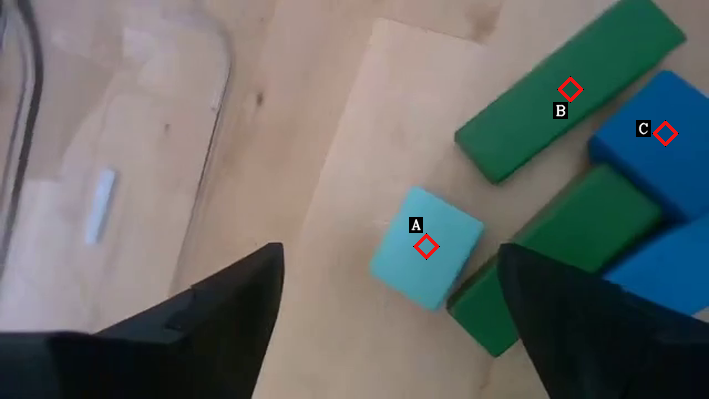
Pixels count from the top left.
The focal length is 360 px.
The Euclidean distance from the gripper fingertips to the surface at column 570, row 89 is nine centimetres.
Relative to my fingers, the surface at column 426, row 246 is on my right.
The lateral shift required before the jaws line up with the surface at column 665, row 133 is nine centimetres right.
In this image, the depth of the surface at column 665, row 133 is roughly eleven centimetres.
